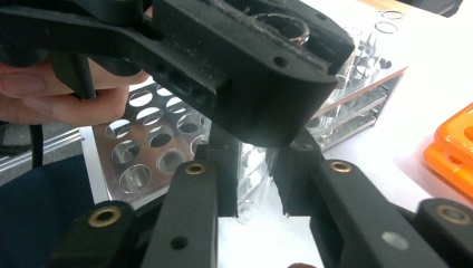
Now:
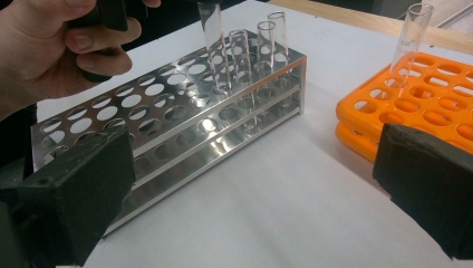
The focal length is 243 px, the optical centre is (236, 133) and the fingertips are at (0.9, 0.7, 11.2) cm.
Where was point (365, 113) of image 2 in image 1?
[471, 140]
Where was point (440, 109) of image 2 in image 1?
out of view
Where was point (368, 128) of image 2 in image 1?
[470, 158]
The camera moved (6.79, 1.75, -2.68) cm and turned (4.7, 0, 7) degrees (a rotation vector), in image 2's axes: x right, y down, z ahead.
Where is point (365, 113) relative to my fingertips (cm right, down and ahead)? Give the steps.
Match in image 1: (471, 140)
Lens distortion: small
With the camera's turn undone = (471, 140) rotated by (-4.7, 0, -7) degrees = (472, 131)
Disparity in x = 472 − 365 = 107 px
Pixels from centre = 472 − 236 = 236 px
Depth = (focal length × move right − pixels from centre × move ahead) / disparity = (243 × 6.79 − 236 × (-2.68)) / 107 = (1649.97 − (-632.48)) / 107 = 2282.45 / 107 = 21.3 cm
Right of the camera = (x − centre x) × depth / focal length = (365 − 236) × 21.3 / 243 = 11.3 cm
Down from the camera = (y − centre y) × depth / focal length = (113 − 133) × 21.3 / 243 = -1.8 cm
From the fingertips = (right, down, depth) − fingertips = (11.3, -1.8, 21.3) − (0.9, 0.7, 11.2) = (10.4, -2.5, 10.1) cm
Is that point where the fingertips would close? no
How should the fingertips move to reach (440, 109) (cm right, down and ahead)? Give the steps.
Match in image 1: out of view, so can't triangulate
Depth ≈ 18.9 cm
Right of the camera = (x − centre x) × depth / focal length = (440 − 236) × 18.9 / 243 = 15.9 cm
Down from the camera = (y − centre y) × depth / focal length = (109 − 133) × 18.9 / 243 = -1.9 cm
From the fingertips = (right, down, depth) − fingertips = (15.9, -1.9, 18.9) − (0.9, 0.7, 11.2) = (15.0, -2.6, 7.7) cm
Is that point where the fingertips would close? no
